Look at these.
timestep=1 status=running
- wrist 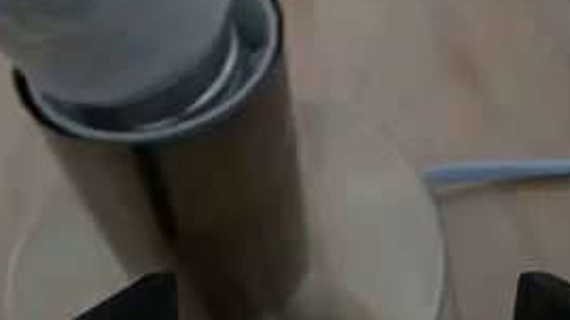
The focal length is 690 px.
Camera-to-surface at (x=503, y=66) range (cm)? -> 20.3
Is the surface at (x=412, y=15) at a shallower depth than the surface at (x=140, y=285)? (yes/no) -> no
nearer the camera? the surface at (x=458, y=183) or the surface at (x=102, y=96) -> surface at (x=102, y=96)
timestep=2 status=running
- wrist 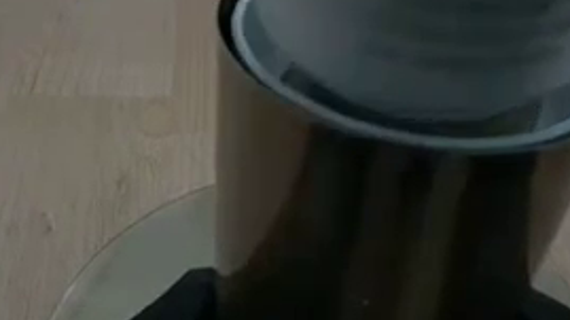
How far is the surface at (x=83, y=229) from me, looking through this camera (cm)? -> 14.9
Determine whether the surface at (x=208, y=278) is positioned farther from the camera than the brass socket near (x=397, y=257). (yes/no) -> yes
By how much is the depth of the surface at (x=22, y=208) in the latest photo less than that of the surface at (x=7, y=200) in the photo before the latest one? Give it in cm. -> 3.6
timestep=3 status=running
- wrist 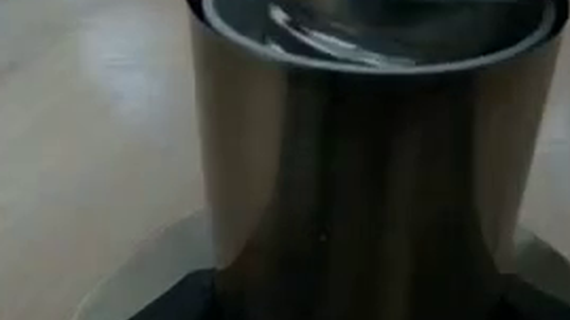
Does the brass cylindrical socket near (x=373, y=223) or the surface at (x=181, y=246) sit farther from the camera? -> surface at (x=181, y=246)
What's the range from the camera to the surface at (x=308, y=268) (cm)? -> 7.5
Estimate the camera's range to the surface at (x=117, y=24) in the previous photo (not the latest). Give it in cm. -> 21.7
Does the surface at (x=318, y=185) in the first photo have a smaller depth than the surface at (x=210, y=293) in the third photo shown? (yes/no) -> no
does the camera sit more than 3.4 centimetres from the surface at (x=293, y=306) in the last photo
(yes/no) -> yes
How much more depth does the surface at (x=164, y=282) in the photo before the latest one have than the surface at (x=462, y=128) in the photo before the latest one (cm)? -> 6.1
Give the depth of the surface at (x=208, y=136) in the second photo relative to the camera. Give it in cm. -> 17.8
